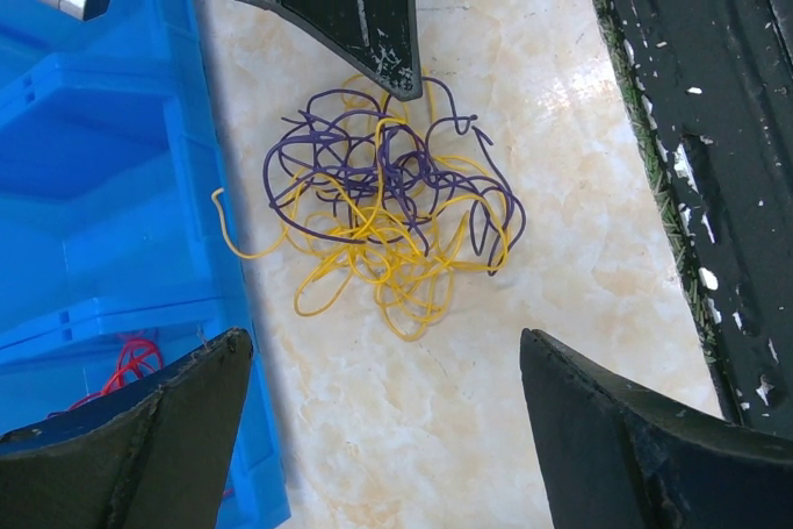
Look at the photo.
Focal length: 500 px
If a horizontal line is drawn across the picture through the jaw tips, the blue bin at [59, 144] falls above it.
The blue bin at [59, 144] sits 34.3 cm from the gripper's fingertips.
